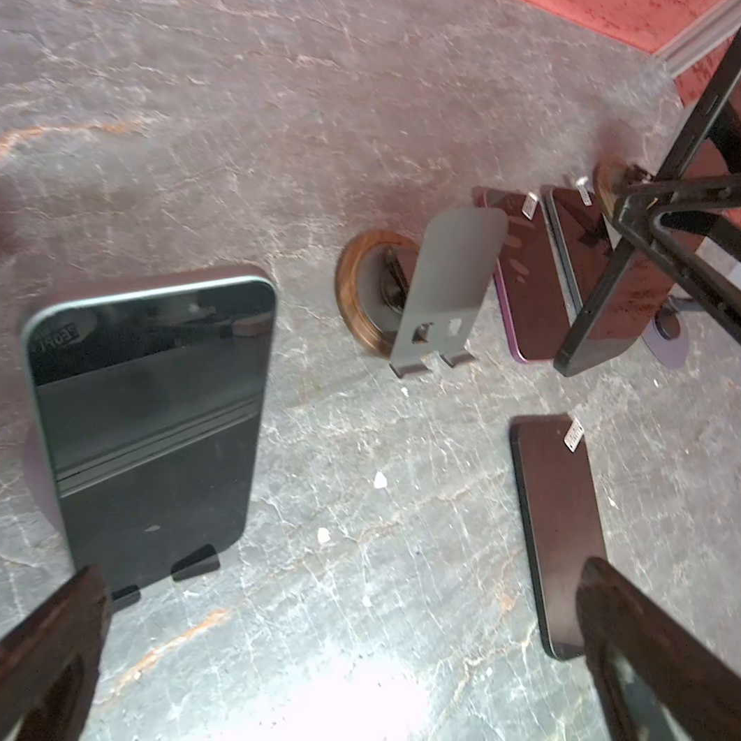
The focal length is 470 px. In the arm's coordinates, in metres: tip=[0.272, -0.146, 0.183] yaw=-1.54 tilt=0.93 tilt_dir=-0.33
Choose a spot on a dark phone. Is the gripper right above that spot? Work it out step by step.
Dark phone: pixel (555, 486)
Going straight down, the gripper lands at: (202, 553)
Error right in the image ≈ 0.259 m
Error up in the image ≈ 0.035 m
Image right, in the arm's axes = (cos(yaw), sin(yaw)) = (cos(-1.54), sin(-1.54)) = (0.031, -1.000)
Image up, in the arm's axes = (-sin(yaw), cos(yaw)) = (1.000, 0.031)
Move = error right × image right + error up × image up = 0.259 × (0.031, -1.000) + 0.035 × (1.000, 0.031) = (0.043, -0.258) m
New position = tip + move = (0.272, -0.146) + (0.043, -0.258) = (0.315, -0.404) m
Length of the move = √(0.043² + (-0.258)²) = 0.262 m
Lined up (within 0.02 m)? 0.262 ≥ 0.02, so no
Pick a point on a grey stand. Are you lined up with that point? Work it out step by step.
Grey stand: pixel (467, 232)
Going straight down, the gripper lands at: (202, 553)
Error right in the image ≈ 0.127 m
Error up in the image ≈ 0.160 m
Image right, in the arm's axes = (cos(yaw), sin(yaw)) = (cos(-1.54), sin(-1.54)) = (0.031, -1.000)
Image up, in the arm's axes = (-sin(yaw), cos(yaw)) = (1.000, 0.031)
Move = error right × image right + error up × image up = 0.127 × (0.031, -1.000) + 0.160 × (1.000, 0.031) = (0.164, -0.122) m
New position = tip + move = (0.272, -0.146) + (0.164, -0.122) = (0.436, -0.268) m
Length of the move = √(0.164² + (-0.122)²) = 0.204 m
Lined up (within 0.02 m)? 0.204 ≥ 0.02, so no
